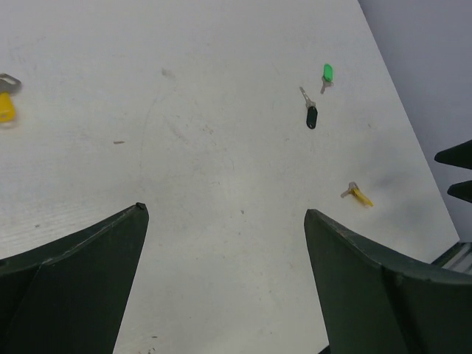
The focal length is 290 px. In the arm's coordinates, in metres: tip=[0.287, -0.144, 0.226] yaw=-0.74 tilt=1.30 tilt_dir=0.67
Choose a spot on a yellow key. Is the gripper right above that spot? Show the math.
Yellow key: at (13, 86)
Where the gripper would land: (135, 254)
Offset right in the image: about -0.151 m
Offset up in the image: about 0.164 m
Image right, in the arm's axes = (cos(yaw), sin(yaw)) = (cos(-0.74), sin(-0.74)) = (0.738, -0.674)
Image up, in the arm's axes = (-sin(yaw), cos(yaw)) = (0.674, 0.738)
Move = offset right * image right + offset up * image up = -0.151 * (0.738, -0.674) + 0.164 * (0.674, 0.738) = (-0.001, 0.223) m
Goal = tip + move = (0.287, -0.144) + (-0.001, 0.223) = (0.286, 0.079) m
Distance to move = sqrt((-0.001)^2 + 0.223^2) = 0.223 m
Lined up (within 0.02 m)? 0.223 >= 0.02, so no
